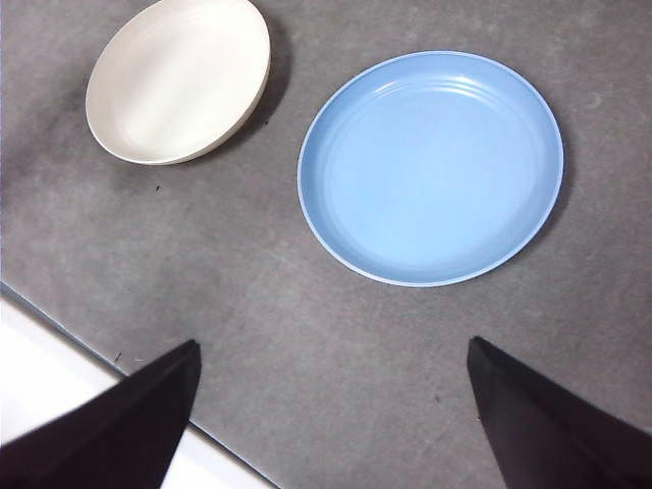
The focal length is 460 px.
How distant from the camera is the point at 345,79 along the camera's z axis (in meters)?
0.425

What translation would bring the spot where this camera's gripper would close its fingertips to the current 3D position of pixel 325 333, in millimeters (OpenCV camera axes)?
(-8, 40, 232)

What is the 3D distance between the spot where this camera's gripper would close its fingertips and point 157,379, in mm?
46

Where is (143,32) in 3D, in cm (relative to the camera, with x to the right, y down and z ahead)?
(-20.4, -22.6, 49.4)

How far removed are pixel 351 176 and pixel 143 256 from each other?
0.203 m

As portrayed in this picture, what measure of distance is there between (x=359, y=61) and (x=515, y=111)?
15.2 centimetres

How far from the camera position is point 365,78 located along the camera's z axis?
0.395 meters

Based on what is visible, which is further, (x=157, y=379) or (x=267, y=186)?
(x=267, y=186)

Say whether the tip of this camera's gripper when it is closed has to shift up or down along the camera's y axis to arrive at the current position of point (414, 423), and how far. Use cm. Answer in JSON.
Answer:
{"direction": "down", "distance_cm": 9.5}

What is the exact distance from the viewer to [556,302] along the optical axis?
321 millimetres

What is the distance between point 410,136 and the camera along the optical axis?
385 millimetres

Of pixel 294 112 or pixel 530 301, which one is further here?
pixel 294 112

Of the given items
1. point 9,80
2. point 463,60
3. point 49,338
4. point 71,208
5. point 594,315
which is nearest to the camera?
point 594,315

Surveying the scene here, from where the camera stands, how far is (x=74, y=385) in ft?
1.286

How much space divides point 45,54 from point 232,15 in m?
0.253

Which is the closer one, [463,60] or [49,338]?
[463,60]

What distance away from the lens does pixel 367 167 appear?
0.385 meters

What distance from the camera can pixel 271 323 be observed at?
0.368m

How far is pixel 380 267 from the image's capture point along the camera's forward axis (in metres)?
0.350

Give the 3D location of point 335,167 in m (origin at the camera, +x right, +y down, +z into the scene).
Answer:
(0.001, -0.064, 0.390)

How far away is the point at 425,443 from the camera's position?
31.3 cm

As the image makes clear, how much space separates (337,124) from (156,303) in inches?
8.69

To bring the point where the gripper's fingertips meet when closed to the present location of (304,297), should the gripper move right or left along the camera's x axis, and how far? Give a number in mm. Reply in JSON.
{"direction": "left", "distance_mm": 25}

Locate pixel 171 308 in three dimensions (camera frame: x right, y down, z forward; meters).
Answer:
(-0.139, 0.056, 0.395)

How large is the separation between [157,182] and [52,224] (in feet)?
0.385

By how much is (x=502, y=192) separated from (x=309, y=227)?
6.14 inches

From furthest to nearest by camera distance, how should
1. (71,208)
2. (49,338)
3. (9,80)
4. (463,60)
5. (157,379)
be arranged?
(9,80) → (71,208) → (49,338) → (463,60) → (157,379)
